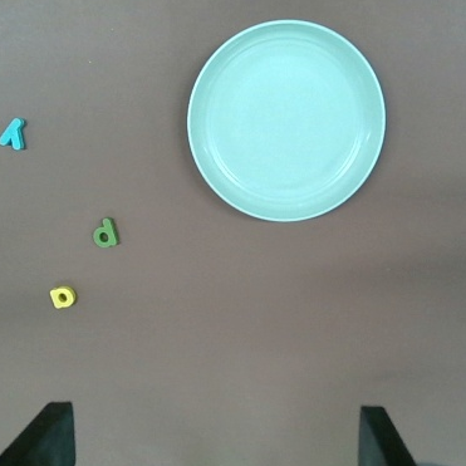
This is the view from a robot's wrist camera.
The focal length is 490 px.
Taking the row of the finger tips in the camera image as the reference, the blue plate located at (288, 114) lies above it.
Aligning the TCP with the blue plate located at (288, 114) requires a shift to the right.
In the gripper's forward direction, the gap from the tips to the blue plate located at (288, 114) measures 36 cm.
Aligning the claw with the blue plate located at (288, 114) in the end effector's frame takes 5 cm right and 15 cm up.
